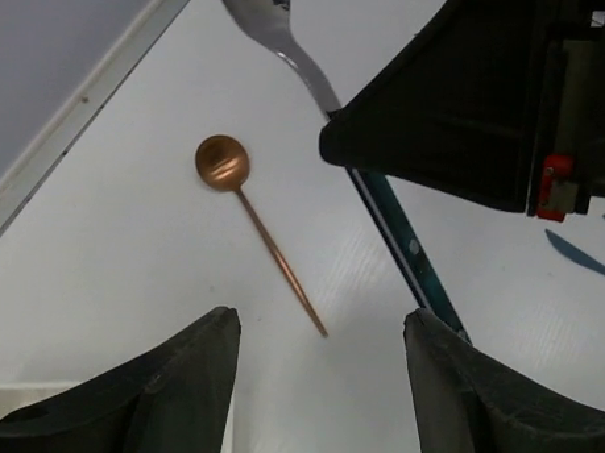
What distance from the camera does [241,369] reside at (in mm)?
442

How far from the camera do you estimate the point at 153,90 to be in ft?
1.759

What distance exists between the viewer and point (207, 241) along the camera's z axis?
1.578 ft

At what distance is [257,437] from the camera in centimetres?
42.3

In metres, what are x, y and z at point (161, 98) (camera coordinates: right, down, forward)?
(-0.140, -0.128, 0.533)

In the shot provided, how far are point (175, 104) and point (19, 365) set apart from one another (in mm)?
278

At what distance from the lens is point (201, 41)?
556mm

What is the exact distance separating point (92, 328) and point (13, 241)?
0.368 feet

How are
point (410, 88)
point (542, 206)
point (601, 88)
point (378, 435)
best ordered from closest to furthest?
point (601, 88), point (542, 206), point (410, 88), point (378, 435)

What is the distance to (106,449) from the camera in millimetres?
69

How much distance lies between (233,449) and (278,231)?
0.194 metres

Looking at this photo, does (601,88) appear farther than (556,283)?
No

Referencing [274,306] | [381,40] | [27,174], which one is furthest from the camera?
[381,40]

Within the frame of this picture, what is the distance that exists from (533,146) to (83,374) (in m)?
0.418

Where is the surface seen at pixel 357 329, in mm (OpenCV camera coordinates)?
(50, 92, 452)

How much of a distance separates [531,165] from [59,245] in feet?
1.454

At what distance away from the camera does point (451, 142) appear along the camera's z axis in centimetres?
16.1

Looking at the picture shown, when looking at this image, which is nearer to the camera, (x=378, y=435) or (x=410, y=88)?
(x=410, y=88)

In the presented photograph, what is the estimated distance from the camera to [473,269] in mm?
469

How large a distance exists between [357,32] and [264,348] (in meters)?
0.346

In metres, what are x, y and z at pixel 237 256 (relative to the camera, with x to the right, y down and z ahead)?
(-0.058, 0.028, 0.476)

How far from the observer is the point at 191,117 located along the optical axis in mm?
525

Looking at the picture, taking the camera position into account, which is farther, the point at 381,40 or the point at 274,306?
the point at 381,40
